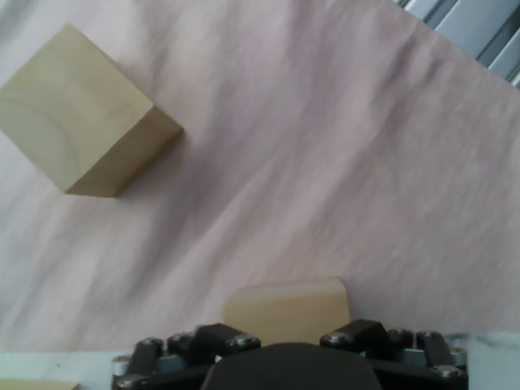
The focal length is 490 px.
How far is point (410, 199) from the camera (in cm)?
29.2
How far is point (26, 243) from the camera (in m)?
0.288
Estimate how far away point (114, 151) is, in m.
0.239
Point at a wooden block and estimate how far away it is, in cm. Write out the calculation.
Location: (82, 122)
Endpoints: (26, 64), (135, 173)
Apparent size = sqrt((135 - 26)^2 + (173 - 64)^2) = 154 px
Physical size: about 7.6 cm
Depth = focal length * physical size / apparent size = 490 * 7.6 / 154 = 24.2 cm
